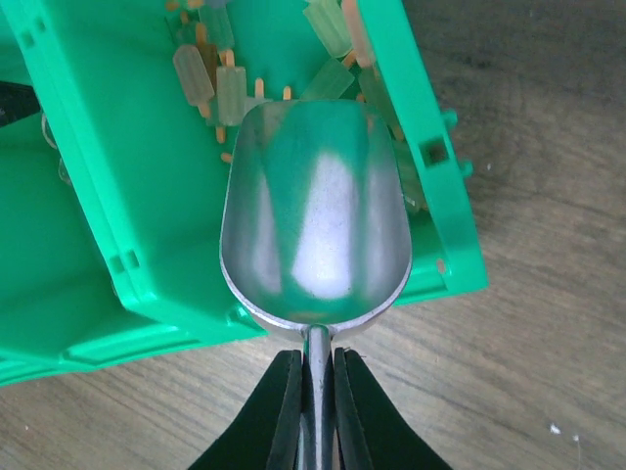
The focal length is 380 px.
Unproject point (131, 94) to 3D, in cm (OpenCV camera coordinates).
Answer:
(-7.4, -5.8, 15.7)

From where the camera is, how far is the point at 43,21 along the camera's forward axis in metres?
0.133

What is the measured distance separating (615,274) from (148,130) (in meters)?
0.205

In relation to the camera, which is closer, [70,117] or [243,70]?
[70,117]

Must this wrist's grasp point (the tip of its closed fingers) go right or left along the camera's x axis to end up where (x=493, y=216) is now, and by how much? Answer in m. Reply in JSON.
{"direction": "right", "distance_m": 0.080}

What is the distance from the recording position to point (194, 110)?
193mm

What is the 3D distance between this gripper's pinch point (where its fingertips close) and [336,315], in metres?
0.015

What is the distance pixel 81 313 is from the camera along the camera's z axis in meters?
0.234

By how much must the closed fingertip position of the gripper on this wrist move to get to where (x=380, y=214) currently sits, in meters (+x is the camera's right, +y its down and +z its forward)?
(0.019, -0.040, 0.019)

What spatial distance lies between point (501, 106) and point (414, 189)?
4.9 centimetres

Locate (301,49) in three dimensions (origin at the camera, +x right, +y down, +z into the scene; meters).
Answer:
(-0.004, -0.088, 0.180)

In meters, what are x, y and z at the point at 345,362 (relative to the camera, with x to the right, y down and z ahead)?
(0.007, 0.027, 0.082)

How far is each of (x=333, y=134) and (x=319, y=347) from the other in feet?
0.231

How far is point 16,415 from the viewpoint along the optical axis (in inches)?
13.57

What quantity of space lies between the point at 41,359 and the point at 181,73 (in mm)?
175

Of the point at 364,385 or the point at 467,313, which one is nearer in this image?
the point at 364,385

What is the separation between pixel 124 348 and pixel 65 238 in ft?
0.277

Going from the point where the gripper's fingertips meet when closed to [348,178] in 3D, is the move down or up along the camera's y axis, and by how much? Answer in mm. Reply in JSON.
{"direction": "up", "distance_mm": 52}

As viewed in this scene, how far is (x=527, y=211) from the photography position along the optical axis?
0.165 metres

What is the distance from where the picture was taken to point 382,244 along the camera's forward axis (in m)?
0.110

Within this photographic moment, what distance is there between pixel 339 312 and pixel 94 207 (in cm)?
10.4

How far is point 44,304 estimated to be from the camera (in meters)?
0.218

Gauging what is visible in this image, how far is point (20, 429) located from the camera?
0.347 metres

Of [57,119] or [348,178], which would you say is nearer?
[348,178]

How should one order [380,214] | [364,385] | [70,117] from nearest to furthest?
[364,385]
[380,214]
[70,117]

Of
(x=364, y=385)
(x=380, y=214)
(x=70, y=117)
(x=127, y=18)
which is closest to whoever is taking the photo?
(x=364, y=385)

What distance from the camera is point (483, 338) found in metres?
0.183
